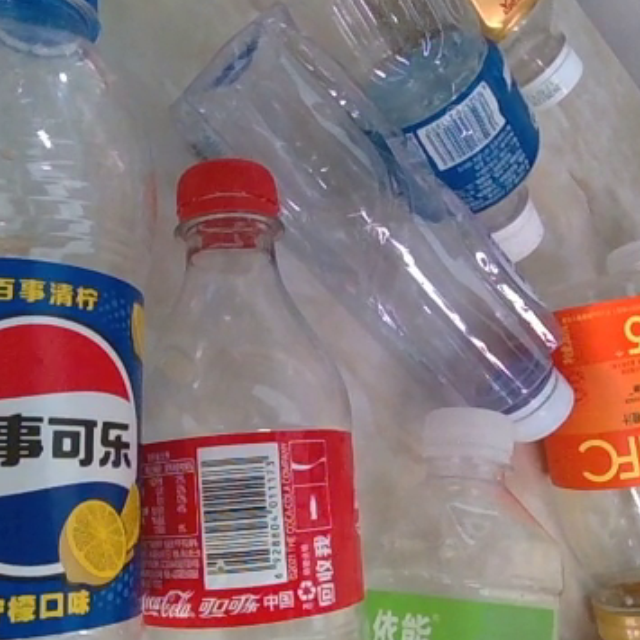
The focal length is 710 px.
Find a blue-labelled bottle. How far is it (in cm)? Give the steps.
Pixel: (388, 8)
Endpoints: (381, 109), (478, 26)
Span in the image = sqrt((478 - 381)^2 + (109 - 26)^2) = 128 px
Real span ≈ 4.4 cm
Depth = focal length * real span / span in the image = 710 * 4.4 / 128 = 24.4 cm
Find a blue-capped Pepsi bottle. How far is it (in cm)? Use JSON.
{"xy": [4, 498], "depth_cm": 14.0}
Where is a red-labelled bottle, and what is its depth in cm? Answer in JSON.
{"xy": [251, 561], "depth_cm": 16.8}
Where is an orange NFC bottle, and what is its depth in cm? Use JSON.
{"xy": [621, 453], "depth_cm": 28.4}
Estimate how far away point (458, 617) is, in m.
0.21
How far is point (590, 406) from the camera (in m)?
0.29
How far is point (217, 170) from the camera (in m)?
0.21
